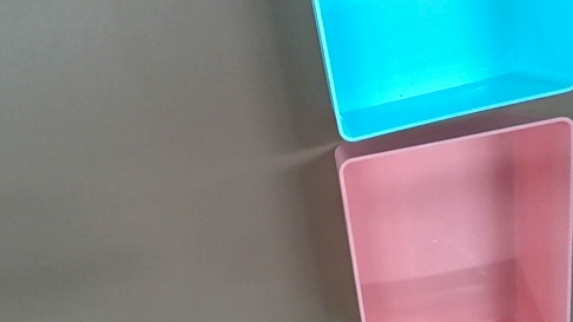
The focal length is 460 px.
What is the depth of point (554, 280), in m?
0.546
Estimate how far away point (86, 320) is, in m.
0.657
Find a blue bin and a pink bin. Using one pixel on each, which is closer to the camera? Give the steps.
Blue bin: pixel (449, 7), depth ~ 51.5 cm
Pink bin: pixel (458, 208), depth ~ 59.8 cm
Compare the depths: 51.5 < 59.8
Answer: blue bin
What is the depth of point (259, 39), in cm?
52.9
